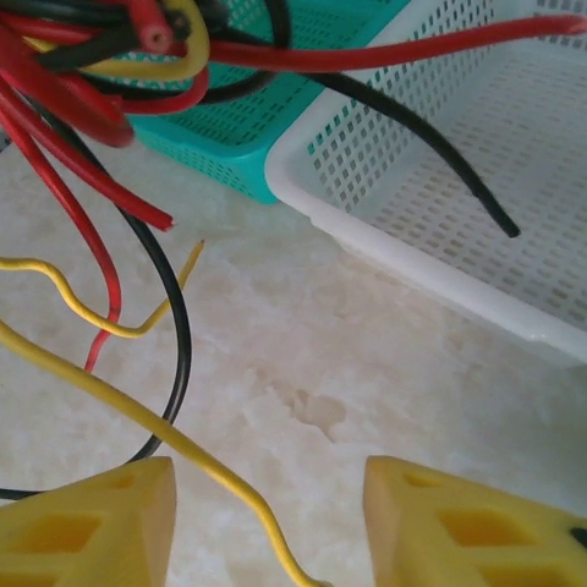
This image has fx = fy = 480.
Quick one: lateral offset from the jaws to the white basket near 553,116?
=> 24.7 cm right
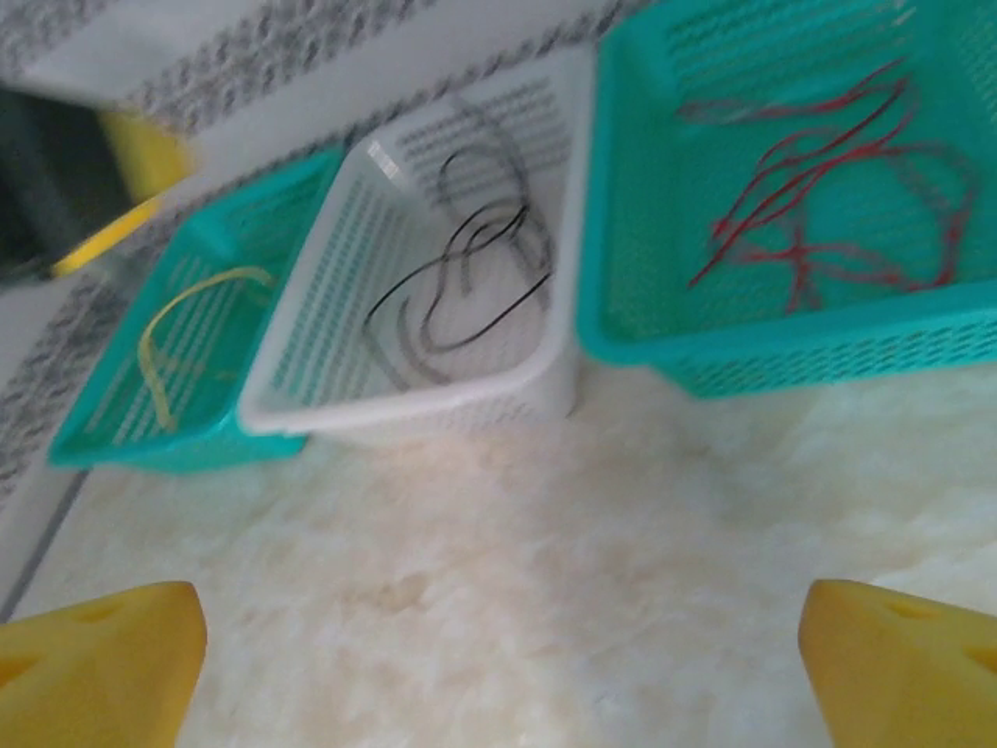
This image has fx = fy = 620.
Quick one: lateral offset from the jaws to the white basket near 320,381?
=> 14.6 cm left
